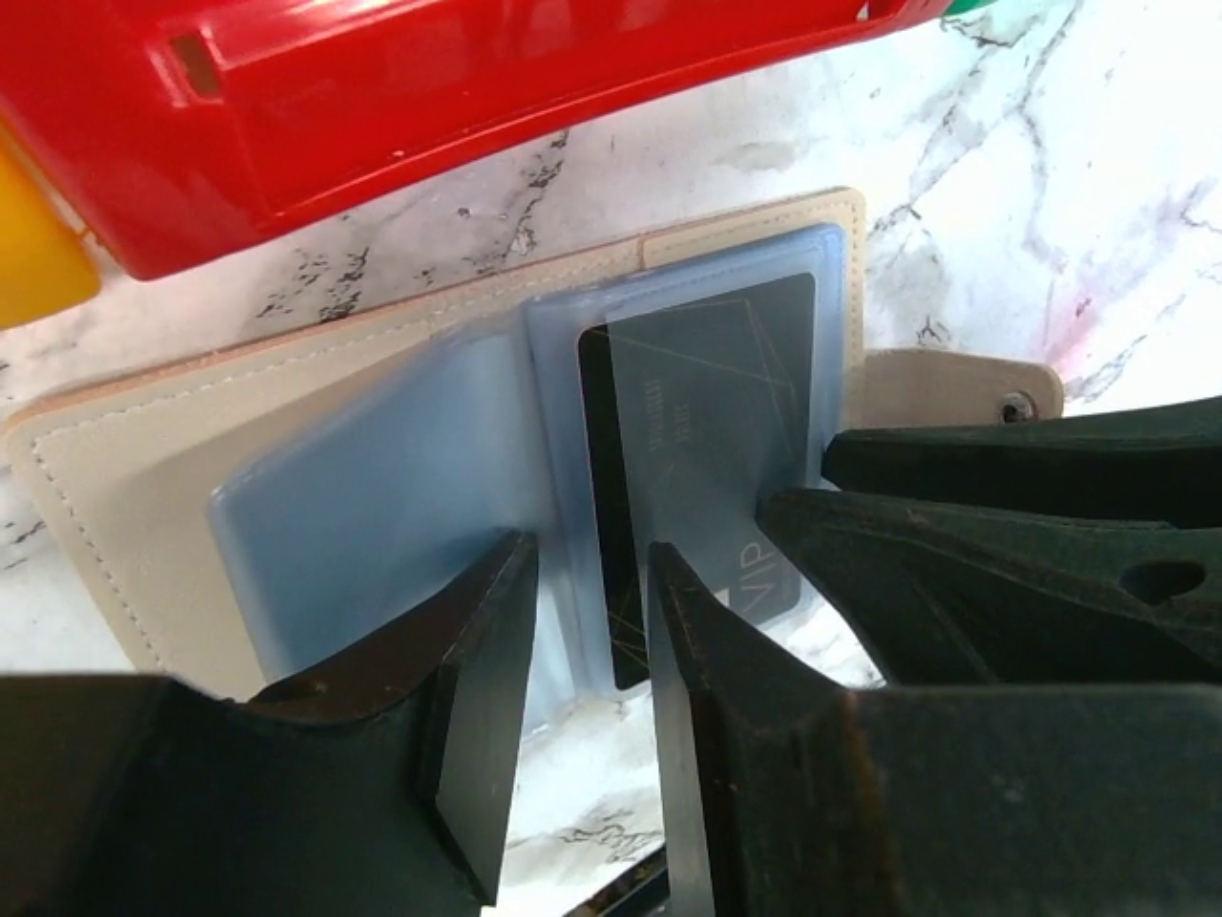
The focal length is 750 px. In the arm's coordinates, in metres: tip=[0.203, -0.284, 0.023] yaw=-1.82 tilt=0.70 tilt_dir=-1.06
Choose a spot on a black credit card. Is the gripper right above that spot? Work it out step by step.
Black credit card: at (694, 386)
Going straight down, the gripper lands at: (579, 557)
Offset right in the image ≈ 0.024 m
Offset up in the image ≈ 0.033 m
Image right, in the arm's axes = (cos(yaw), sin(yaw)) = (cos(-1.82), sin(-1.82)) = (-0.247, -0.969)
Image up, in the arm's axes = (-sin(yaw), cos(yaw)) = (0.969, -0.247)
Move = offset right · image right + offset up · image up = 0.024 · (-0.247, -0.969) + 0.033 · (0.969, -0.247) = (0.026, -0.031) m
Target = tip + move = (0.203, -0.284) + (0.026, -0.031) = (0.229, -0.315) m
Length of the move = √(0.026² + (-0.031)²) = 0.040 m
Lined up (within 0.02 m)? 0.040 ≥ 0.02, so no
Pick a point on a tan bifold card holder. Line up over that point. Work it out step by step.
Tan bifold card holder: at (125, 459)
Going straight down, the gripper lands at: (579, 557)
Offset right in the image ≈ -0.072 m
Offset up in the image ≈ 0.034 m
Image right, in the arm's axes = (cos(yaw), sin(yaw)) = (cos(-1.82), sin(-1.82)) = (-0.247, -0.969)
Image up, in the arm's axes = (-sin(yaw), cos(yaw)) = (0.969, -0.247)
Move = offset right · image right + offset up · image up = -0.072 · (-0.247, -0.969) + 0.034 · (0.969, -0.247) = (0.051, 0.061) m
Target = tip + move = (0.203, -0.284) + (0.051, 0.061) = (0.254, -0.223) m
Length of the move = √(0.051² + 0.061²) = 0.080 m
Lined up already (within 0.02 m)? 0.080 ≥ 0.02, so no
